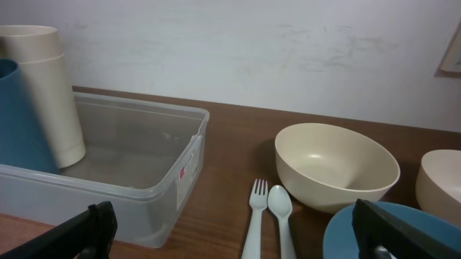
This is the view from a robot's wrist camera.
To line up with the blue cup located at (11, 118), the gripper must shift left.
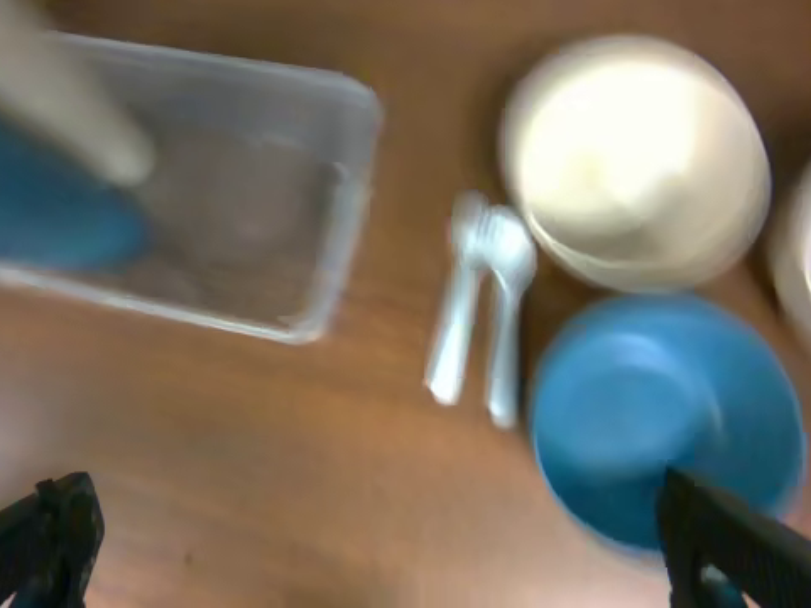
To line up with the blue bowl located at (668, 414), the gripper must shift right.
